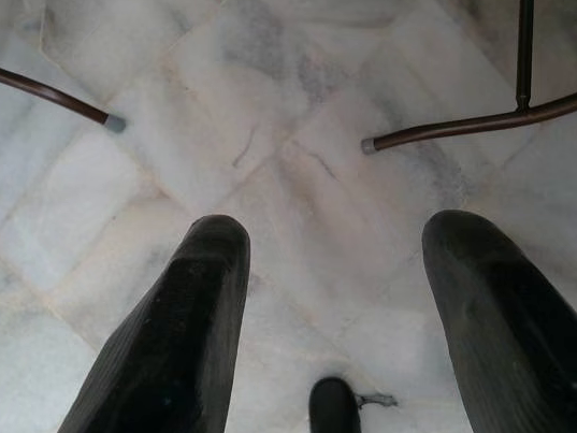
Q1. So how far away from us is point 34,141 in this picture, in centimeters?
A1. 76.7 centimeters

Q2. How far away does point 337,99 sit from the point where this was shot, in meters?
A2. 0.751 meters

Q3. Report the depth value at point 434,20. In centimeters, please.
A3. 78.9 centimeters

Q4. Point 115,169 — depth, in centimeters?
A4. 74.4 centimeters

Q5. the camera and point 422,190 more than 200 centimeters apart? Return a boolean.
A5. False

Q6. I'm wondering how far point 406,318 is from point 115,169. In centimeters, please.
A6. 52.9 centimeters

